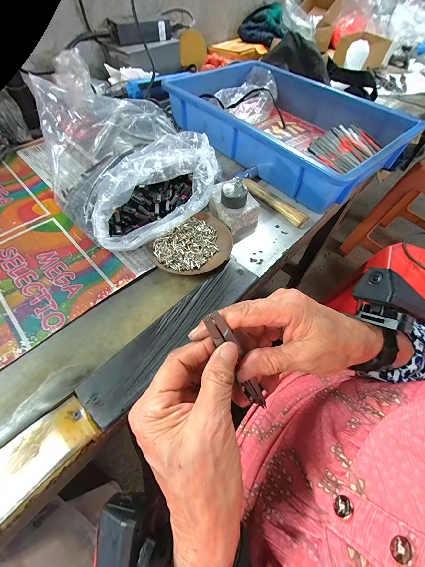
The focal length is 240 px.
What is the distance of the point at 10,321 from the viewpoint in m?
0.263

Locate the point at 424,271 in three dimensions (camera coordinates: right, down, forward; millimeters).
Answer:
(451, -27, 501)

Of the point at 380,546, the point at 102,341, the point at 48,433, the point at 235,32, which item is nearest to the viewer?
the point at 380,546

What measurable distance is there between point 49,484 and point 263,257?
322mm

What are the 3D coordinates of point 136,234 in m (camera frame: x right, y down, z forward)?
(-0.102, -0.066, 0.315)

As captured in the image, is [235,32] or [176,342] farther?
[235,32]

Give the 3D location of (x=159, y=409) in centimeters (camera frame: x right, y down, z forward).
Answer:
(-3.3, 7.8, 14.6)

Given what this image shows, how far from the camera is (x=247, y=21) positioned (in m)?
0.723

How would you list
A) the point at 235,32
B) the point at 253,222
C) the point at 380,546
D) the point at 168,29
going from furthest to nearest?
the point at 235,32 > the point at 168,29 > the point at 253,222 > the point at 380,546

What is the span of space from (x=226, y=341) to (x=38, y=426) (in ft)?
0.611

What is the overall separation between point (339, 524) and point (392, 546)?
0.094 ft

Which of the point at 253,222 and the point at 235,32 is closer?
the point at 253,222

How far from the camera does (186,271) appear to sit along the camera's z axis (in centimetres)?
29.7

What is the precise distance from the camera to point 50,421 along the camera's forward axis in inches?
8.29

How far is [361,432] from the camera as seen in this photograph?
0.186m

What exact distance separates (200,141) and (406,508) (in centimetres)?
44.1

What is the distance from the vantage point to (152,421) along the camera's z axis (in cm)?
14.4

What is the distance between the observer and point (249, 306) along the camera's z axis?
175mm

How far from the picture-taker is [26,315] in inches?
10.56

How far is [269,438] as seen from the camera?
0.814 ft

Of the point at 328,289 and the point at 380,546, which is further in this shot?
the point at 328,289

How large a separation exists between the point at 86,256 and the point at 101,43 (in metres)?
0.544

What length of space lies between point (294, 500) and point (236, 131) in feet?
1.592
